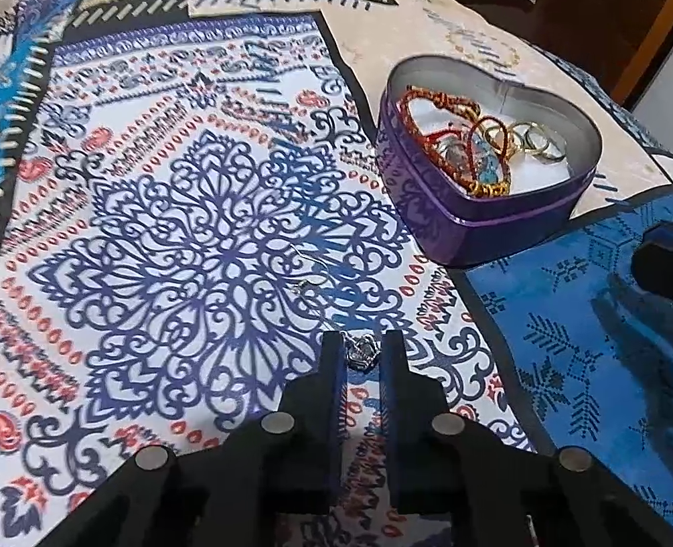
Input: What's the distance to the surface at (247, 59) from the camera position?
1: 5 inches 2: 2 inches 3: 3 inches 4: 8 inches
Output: 4
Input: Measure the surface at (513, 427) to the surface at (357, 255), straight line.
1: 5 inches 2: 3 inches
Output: 2
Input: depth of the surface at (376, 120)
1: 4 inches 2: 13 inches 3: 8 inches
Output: 3
